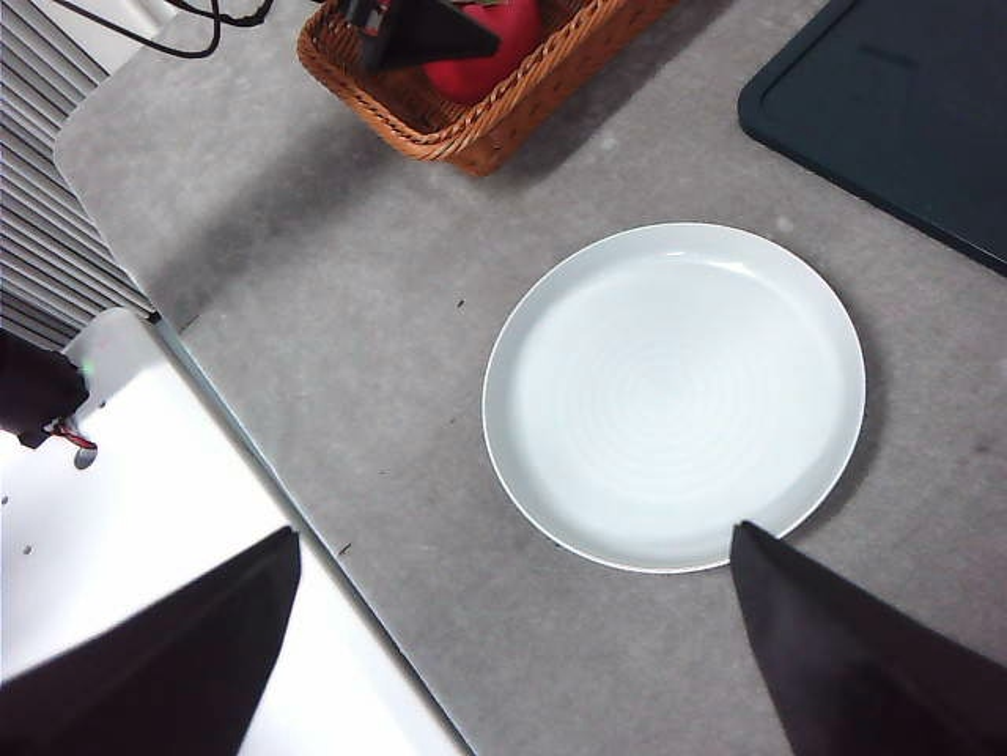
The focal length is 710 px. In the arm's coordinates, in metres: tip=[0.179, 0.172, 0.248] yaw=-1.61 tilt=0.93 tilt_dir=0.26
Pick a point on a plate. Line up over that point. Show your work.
Plate: pixel (672, 386)
Where the gripper would land: (703, 682)
Gap right in the image ≈ 0.004 m
Gap up in the image ≈ 0.137 m
Image right, in the arm's axes = (cos(yaw), sin(yaw)) = (cos(-1.61), sin(-1.61)) = (-0.039, -0.999)
Image up, in the arm's axes = (-sin(yaw), cos(yaw)) = (0.999, -0.039)
Move = gap right × image right + gap up × image up = 0.004 × (-0.039, -0.999) + 0.137 × (0.999, -0.039) = (0.137, -0.009) m
New position = tip + move = (0.179, 0.172) + (0.137, -0.009) = (0.316, 0.163) m
Length of the move = √(0.137² + (-0.009)²) = 0.137 m
Lined up to begin with (within 0.02 m)? 0.137 ≥ 0.02, so no
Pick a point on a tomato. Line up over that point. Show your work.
Tomato: pixel (466, 79)
Where the gripper would land: (703, 682)
Gap right in the image ≈ -0.099 m
Gap up in the image ≈ 0.355 m
Image right, in the arm's axes = (cos(yaw), sin(yaw)) = (cos(-1.61), sin(-1.61)) = (-0.039, -0.999)
Image up, in the arm's axes = (-sin(yaw), cos(yaw)) = (0.999, -0.039)
Move = gap right × image right + gap up × image up = -0.099 × (-0.039, -0.999) + 0.355 × (0.999, -0.039) = (0.359, 0.085) m
New position = tip + move = (0.179, 0.172) + (0.359, 0.085) = (0.538, 0.257) m
Length of the move = √(0.359² + 0.085²) = 0.369 m
Lined up to begin with (within 0.02 m)? 0.369 ≥ 0.02, so no
